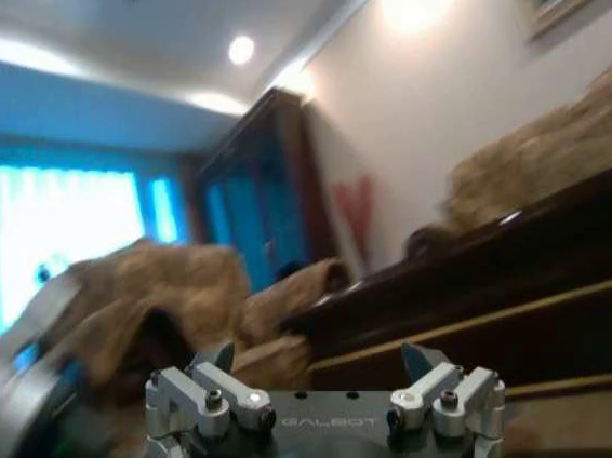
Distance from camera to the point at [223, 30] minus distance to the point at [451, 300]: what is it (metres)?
About 2.52m.
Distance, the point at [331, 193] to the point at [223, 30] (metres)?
About 1.47m.
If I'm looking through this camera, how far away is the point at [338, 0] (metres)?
About 3.18m.
